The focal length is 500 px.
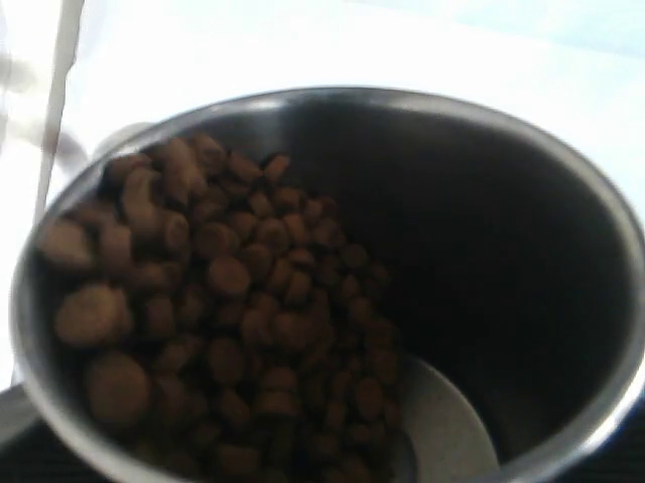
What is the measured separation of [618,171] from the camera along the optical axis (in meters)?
0.323

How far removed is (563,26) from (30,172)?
39.2cm

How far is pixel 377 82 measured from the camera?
354mm

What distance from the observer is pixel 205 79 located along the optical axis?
1.231ft

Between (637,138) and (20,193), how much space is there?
1.402ft

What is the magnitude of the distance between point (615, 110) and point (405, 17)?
0.152 meters

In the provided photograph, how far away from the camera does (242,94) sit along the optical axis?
1.215 ft

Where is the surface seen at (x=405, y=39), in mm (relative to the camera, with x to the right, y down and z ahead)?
(60, -129, 353)

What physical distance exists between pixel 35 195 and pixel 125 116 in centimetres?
9.2

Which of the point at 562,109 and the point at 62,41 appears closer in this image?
the point at 562,109

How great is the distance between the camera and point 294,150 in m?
0.120

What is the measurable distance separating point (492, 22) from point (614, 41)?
0.255ft

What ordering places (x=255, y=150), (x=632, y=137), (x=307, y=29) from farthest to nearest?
1. (x=307, y=29)
2. (x=632, y=137)
3. (x=255, y=150)

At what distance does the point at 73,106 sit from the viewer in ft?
1.281

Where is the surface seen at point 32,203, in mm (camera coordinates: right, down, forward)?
(-219, -13, 381)

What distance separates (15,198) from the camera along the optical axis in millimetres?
363

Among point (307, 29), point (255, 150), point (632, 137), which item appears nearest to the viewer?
point (255, 150)

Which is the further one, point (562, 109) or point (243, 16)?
point (243, 16)

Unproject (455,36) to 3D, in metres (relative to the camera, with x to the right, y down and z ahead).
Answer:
(0.093, -0.128, 0.348)

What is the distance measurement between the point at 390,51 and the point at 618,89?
0.151 meters

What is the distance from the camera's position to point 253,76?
1.212ft

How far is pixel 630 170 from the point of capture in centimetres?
32.2
